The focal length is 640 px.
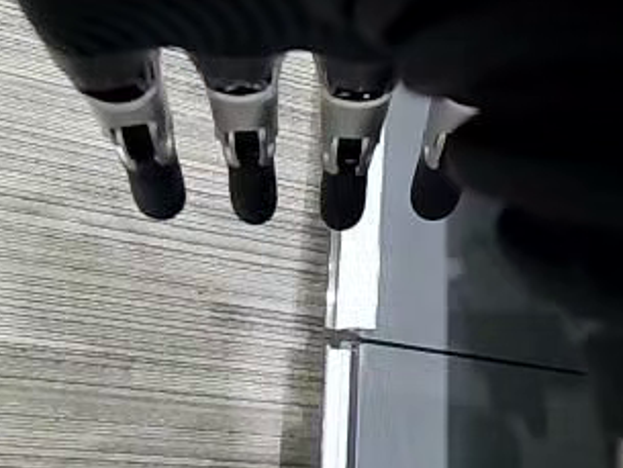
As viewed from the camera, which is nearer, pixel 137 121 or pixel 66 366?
pixel 137 121

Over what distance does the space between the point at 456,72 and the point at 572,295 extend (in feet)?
0.078

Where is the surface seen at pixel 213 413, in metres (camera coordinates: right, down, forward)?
(-0.101, 0.185, 0.644)

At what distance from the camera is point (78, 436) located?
1.977ft

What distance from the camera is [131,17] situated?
8.4 cm

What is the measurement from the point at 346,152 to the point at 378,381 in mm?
393

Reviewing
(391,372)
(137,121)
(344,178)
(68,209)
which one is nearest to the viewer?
(137,121)

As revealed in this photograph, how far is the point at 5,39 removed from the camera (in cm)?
70.6

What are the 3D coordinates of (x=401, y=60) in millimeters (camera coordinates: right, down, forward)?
(9, -18, 68)

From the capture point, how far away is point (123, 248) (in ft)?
2.196

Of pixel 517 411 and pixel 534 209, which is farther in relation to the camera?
pixel 517 411

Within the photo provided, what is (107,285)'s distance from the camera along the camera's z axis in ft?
2.143

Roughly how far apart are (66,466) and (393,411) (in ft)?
1.028

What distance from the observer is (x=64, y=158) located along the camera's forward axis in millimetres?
682

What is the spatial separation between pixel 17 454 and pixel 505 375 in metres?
0.456

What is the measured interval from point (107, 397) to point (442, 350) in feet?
1.074

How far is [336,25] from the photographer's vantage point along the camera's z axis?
0.254ft

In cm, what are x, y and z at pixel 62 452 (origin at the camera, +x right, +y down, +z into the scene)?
(-23.4, 20.6, 59.4)

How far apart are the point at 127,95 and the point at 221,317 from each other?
0.553m

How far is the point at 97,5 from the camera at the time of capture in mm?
83

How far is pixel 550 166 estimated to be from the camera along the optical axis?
5.7 cm

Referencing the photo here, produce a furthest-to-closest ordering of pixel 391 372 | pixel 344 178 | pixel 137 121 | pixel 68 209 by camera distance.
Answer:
pixel 68 209 → pixel 391 372 → pixel 344 178 → pixel 137 121
